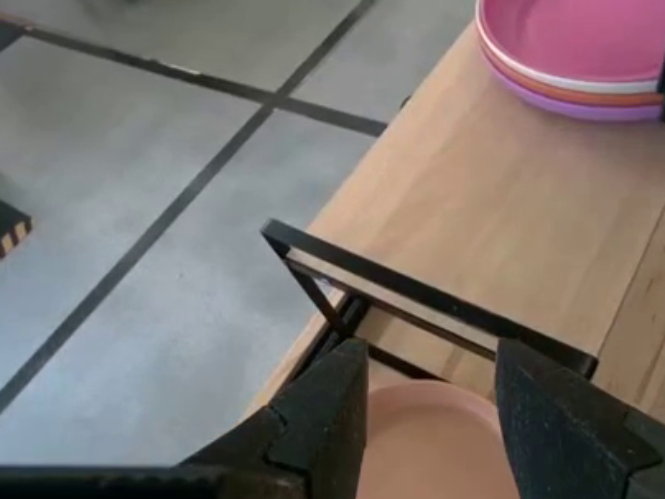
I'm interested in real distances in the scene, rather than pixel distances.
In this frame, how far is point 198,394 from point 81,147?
146.3 centimetres

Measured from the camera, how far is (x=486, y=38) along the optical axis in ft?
1.179

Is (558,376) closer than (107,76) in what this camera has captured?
Yes

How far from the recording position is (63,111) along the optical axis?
8.846 ft

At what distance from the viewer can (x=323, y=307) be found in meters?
0.421

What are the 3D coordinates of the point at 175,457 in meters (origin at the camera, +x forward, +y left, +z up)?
(1.411, 0.404, -0.541)

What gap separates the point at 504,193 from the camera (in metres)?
0.330

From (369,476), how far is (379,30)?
225.3 centimetres

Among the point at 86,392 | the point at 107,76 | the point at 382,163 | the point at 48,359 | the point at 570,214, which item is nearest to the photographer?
the point at 570,214

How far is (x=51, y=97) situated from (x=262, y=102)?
1.225 meters

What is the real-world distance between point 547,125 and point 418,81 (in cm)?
179.5

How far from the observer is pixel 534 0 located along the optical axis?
0.404 meters

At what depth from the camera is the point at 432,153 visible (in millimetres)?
368

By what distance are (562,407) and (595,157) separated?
0.298 m

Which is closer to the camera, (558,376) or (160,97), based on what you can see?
(558,376)

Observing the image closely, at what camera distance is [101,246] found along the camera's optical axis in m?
2.018

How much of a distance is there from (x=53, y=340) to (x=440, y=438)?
1.720 m

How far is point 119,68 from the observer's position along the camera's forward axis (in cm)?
279.3

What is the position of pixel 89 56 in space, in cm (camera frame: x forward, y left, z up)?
(296.5, 125.6, 100.4)

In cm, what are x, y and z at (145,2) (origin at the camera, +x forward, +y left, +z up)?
(316.5, 103.6, 138.5)

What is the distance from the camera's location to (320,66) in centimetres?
230.7

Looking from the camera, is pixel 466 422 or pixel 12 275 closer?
pixel 466 422

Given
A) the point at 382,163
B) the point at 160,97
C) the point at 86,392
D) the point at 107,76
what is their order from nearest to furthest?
the point at 382,163
the point at 86,392
the point at 160,97
the point at 107,76
